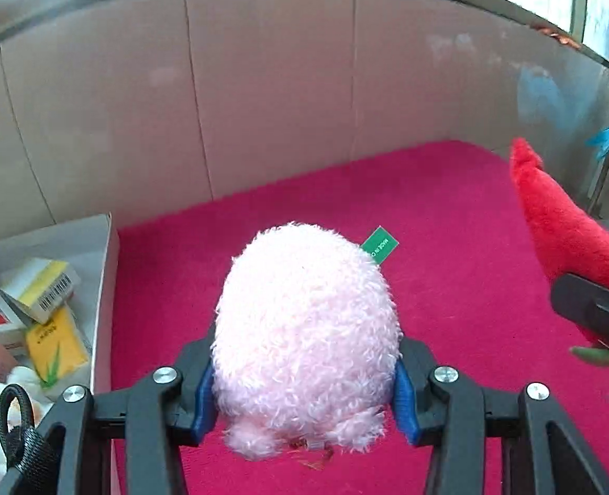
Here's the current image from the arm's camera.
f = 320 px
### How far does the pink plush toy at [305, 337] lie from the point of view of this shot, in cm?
~7.8 cm

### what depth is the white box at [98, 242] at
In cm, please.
~29.8 cm

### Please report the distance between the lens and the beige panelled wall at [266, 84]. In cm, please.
~32.5 cm

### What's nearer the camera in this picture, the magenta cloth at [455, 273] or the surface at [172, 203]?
The magenta cloth at [455, 273]

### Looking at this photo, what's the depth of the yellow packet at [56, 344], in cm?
~17.5 cm

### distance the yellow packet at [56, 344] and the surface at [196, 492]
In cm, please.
~14.0 cm

